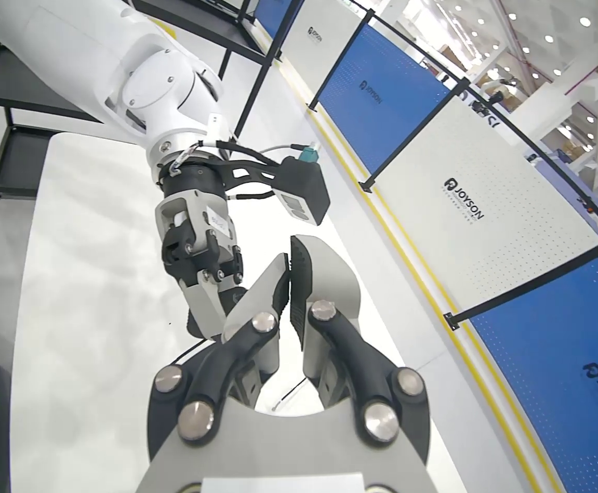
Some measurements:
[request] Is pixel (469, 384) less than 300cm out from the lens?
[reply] Yes
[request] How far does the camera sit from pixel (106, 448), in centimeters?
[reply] 24cm
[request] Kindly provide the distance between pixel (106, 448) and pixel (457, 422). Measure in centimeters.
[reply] 141cm
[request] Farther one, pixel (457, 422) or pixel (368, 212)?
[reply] Pixel (368, 212)
